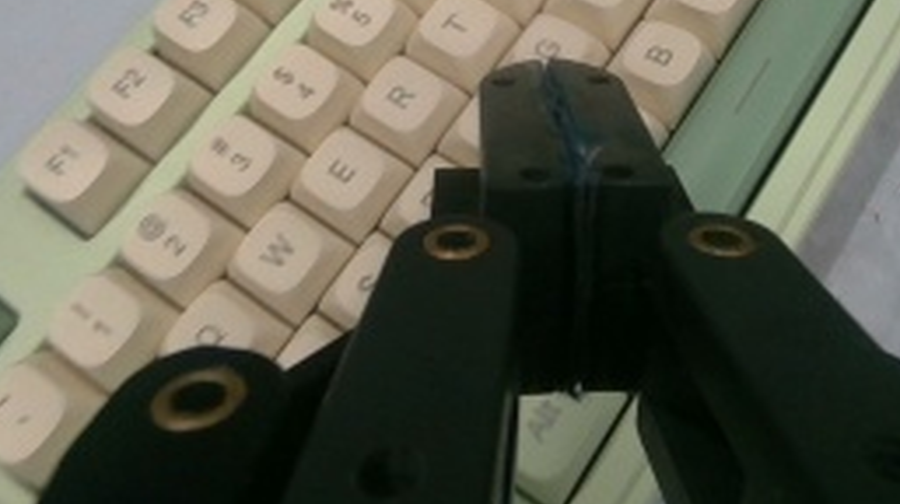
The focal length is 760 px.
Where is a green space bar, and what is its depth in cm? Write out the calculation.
Location: (754, 96)
Edges: (751, 19), (825, 65)
Span in the image = √((825 − 751)² + (65 − 19)²) = 87 px
True span ≈ 1.7 cm
Depth = focal length × true span ÷ span in the image = 760 × 1.7 ÷ 87 = 14.9 cm
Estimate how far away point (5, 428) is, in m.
0.127
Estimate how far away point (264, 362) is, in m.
0.065
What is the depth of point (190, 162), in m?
0.143
